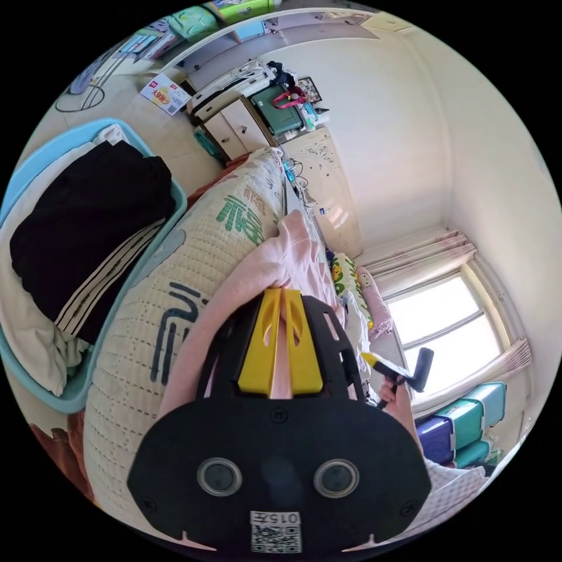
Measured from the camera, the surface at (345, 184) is 199 cm away.
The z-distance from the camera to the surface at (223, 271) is 17 cm.
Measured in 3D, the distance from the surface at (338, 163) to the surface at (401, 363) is 279 cm.
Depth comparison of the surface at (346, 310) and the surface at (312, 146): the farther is the surface at (312, 146).
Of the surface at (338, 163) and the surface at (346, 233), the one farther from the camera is the surface at (346, 233).
